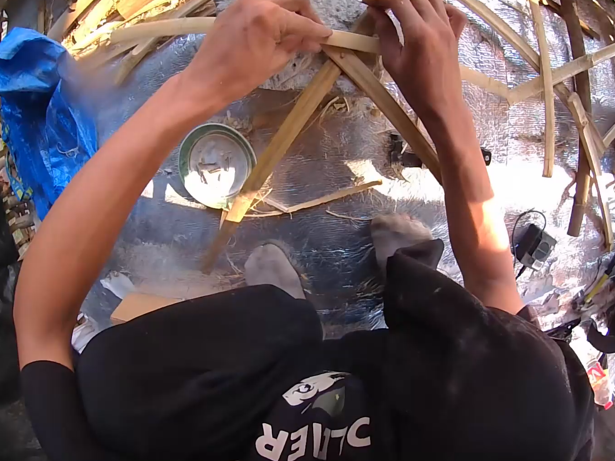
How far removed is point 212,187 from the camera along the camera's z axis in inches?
17.07

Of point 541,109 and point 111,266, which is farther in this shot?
point 111,266

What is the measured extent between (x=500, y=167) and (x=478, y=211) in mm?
171

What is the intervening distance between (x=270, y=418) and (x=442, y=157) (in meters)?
0.306

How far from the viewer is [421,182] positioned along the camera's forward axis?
0.400m

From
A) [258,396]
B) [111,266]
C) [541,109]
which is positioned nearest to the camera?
[258,396]

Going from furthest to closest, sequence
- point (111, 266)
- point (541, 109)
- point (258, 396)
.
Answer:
point (111, 266)
point (541, 109)
point (258, 396)

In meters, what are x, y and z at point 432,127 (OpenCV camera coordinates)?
(0.125, -0.102, 0.245)

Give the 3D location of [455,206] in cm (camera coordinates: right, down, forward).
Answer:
(17.2, -2.6, 29.3)

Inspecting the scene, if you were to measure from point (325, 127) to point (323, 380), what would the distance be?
321mm

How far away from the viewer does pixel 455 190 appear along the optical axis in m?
0.279

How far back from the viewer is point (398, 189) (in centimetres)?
40.8

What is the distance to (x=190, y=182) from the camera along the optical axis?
0.431 m

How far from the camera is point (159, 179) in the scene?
44.8 centimetres

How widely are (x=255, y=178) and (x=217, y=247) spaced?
0.139 metres

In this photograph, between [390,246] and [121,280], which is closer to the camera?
[390,246]

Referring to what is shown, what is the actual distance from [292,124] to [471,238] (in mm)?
249

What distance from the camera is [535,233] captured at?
397mm

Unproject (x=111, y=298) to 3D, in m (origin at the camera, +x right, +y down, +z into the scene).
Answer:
(-0.547, 0.200, 0.622)

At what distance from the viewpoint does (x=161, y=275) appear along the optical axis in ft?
1.756

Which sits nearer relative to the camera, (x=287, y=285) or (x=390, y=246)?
(x=390, y=246)

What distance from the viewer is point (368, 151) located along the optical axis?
15.28 inches

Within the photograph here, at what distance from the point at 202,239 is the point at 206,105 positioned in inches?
13.34
